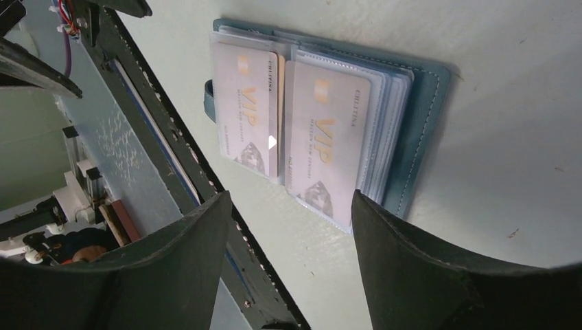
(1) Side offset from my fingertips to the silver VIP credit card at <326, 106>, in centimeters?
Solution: Best guess: 1.8 centimeters to the right.
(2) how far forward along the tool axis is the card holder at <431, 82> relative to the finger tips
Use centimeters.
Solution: Roughly 2.1 centimeters.
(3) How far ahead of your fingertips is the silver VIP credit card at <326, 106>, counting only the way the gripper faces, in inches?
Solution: 1.5 inches or so.
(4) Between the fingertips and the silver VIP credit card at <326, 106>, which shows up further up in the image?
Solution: The silver VIP credit card at <326, 106> is further up in the image.
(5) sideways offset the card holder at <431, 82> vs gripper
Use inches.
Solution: Best guess: 2.3 inches to the right.
